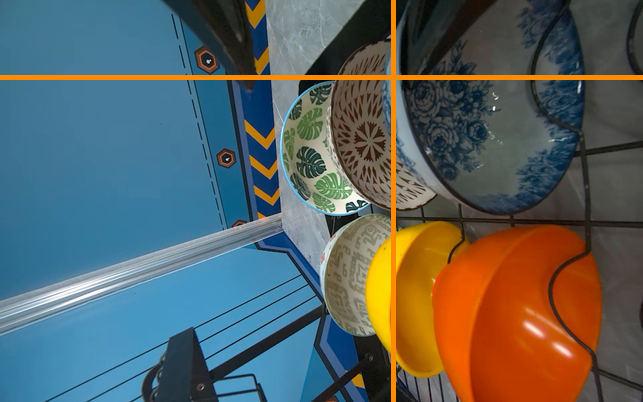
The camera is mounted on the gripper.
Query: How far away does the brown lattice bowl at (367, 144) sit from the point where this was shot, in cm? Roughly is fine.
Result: It's 20 cm away.
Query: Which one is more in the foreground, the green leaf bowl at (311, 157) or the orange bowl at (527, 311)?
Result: The orange bowl is nearer.
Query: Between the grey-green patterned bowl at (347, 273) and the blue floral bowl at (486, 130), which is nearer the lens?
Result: The blue floral bowl is the nearer one.
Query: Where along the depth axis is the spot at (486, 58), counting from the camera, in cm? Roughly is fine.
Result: Close to 14 cm.
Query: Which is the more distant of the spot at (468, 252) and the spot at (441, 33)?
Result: The spot at (468, 252) is the more distant one.
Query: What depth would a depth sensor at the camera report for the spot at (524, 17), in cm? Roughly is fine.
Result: 13 cm, roughly.
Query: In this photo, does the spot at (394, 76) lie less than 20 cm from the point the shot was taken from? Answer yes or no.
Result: yes
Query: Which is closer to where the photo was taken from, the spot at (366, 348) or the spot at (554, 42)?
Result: Should be the spot at (554, 42).
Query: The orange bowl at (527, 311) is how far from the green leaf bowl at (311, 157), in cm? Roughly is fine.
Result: Roughly 22 cm.
